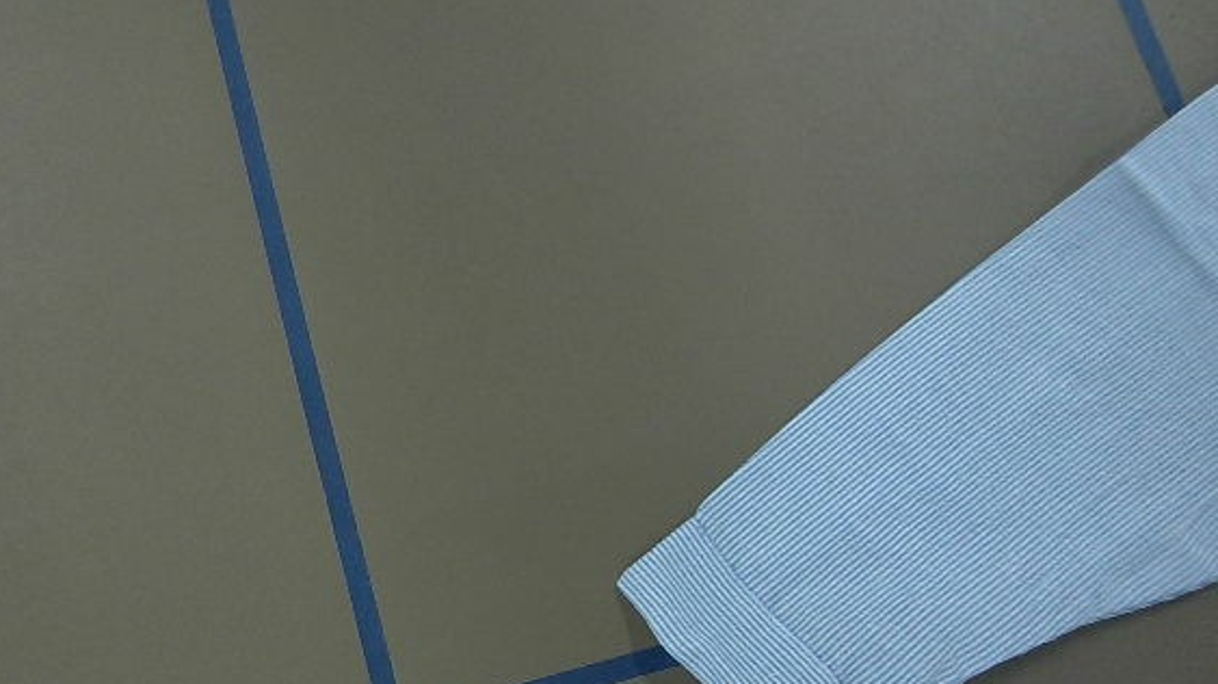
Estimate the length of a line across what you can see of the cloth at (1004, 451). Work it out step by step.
Actual size ≈ 14.5 cm
Endpoints: (908, 326), (1127, 611)
Apparent size = √((1127 − 908)² + (611 − 326)²) = 359 px
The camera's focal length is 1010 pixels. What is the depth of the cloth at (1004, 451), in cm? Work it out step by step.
Distance from the camera = focal length × actual size ÷ apparent size = 1010 × 14.5 ÷ 359 = 40.8 cm
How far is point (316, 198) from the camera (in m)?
0.453
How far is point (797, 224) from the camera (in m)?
0.442
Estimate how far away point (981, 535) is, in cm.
41.5
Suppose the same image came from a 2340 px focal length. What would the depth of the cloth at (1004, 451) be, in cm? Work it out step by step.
Distance from the camera = focal length × actual size ÷ apparent size = 2340 × 14.5 ÷ 359 = 94.5 cm
